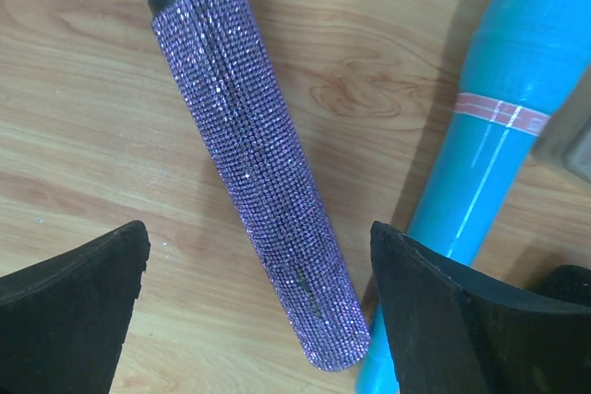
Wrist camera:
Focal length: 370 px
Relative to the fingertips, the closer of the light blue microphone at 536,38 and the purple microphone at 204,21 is the purple microphone.
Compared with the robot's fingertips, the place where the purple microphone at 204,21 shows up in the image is higher.
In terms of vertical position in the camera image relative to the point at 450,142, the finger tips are further down.
